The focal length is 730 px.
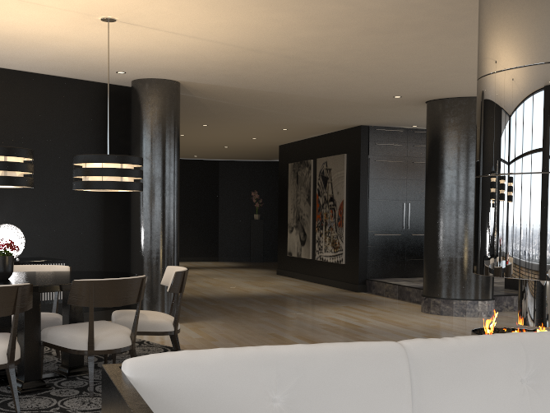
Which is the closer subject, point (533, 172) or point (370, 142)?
point (533, 172)

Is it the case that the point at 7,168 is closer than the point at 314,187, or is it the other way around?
the point at 7,168

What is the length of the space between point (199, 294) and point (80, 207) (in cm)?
354

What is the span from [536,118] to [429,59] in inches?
122

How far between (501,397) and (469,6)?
349 centimetres

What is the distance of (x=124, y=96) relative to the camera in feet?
27.9

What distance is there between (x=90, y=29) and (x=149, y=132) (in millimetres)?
2179

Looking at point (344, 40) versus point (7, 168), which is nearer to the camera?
point (7, 168)

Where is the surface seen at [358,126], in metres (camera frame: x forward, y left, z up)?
(12.01, -1.37, 1.31)

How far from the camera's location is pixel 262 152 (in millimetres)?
17217

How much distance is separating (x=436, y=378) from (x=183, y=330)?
5.51 meters

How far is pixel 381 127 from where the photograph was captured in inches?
475

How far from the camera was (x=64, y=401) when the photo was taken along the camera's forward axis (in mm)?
4601

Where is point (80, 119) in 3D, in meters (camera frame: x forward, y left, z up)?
(8.13, 2.17, 0.97)

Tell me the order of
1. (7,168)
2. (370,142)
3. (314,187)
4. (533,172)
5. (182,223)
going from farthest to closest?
1. (182,223)
2. (314,187)
3. (370,142)
4. (7,168)
5. (533,172)

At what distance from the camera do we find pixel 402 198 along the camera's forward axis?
12175mm

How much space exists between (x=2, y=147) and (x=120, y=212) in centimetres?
368

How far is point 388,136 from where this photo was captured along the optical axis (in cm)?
1209

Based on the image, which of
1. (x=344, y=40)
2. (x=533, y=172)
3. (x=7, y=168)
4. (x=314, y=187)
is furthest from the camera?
(x=314, y=187)

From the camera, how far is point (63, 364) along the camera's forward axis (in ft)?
17.7

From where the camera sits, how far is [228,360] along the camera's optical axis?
226cm

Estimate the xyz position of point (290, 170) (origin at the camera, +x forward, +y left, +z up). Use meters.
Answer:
(14.69, -0.31, 0.71)

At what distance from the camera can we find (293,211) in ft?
47.7
